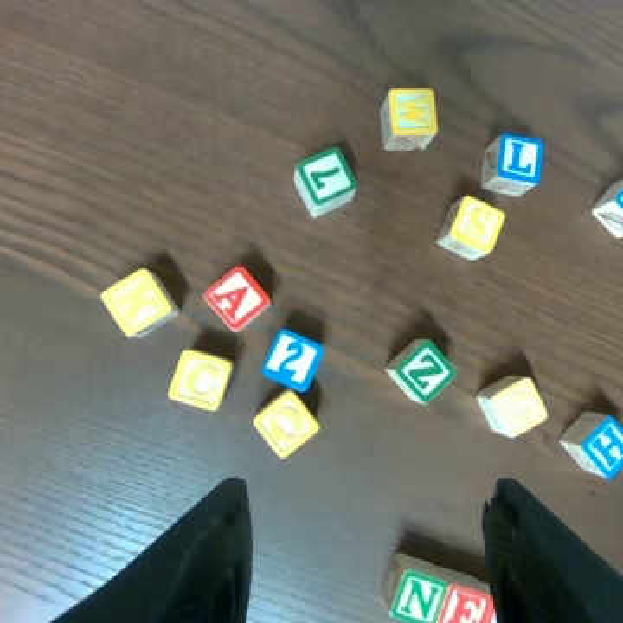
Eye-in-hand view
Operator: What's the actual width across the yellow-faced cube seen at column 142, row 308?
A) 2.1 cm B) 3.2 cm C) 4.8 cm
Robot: B)
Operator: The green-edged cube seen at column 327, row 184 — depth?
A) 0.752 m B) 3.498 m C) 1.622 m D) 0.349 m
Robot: D)
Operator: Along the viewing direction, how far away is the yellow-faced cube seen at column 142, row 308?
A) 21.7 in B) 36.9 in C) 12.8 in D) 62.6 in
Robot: C)
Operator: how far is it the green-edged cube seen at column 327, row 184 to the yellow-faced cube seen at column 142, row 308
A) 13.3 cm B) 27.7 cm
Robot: A)
